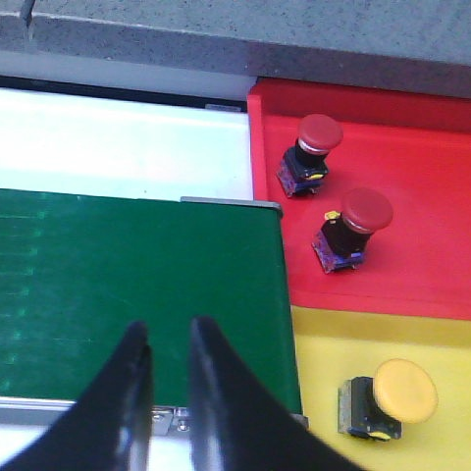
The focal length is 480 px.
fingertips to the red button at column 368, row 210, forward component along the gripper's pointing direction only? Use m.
0.248 m.
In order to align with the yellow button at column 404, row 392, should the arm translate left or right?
Right.
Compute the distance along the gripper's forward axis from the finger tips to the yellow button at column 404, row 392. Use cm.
14.2 cm.
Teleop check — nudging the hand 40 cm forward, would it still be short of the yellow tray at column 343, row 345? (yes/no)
No.
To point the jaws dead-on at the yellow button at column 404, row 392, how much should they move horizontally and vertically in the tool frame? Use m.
0.138 m to the right and 0.126 m down.
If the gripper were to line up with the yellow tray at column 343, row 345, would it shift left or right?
Right.
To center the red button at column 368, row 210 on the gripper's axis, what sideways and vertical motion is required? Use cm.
14.6 cm to the right and 4.7 cm down.
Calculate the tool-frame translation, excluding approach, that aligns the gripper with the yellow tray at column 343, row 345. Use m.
0.134 m to the right and 0.153 m down.
